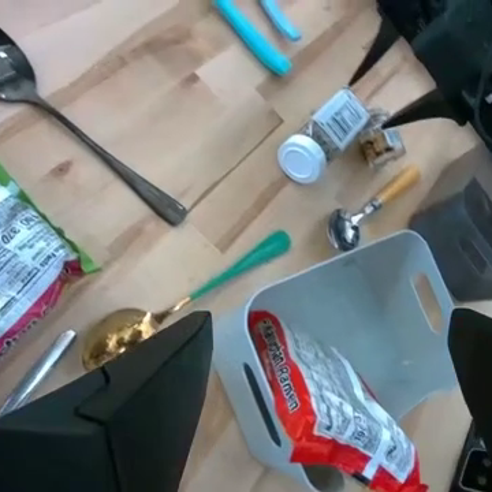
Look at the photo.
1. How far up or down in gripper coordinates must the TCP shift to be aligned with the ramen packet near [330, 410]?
11.9 centimetres down
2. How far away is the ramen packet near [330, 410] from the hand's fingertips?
16.4 centimetres
